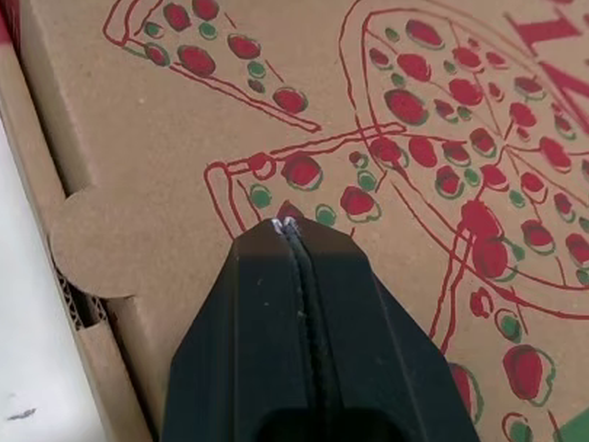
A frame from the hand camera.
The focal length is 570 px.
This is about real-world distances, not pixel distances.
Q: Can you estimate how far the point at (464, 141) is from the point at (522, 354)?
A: About 5cm.
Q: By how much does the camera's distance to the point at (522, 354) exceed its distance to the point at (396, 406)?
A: About 6cm further away.
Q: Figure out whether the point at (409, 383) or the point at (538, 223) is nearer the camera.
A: That's the point at (409, 383).
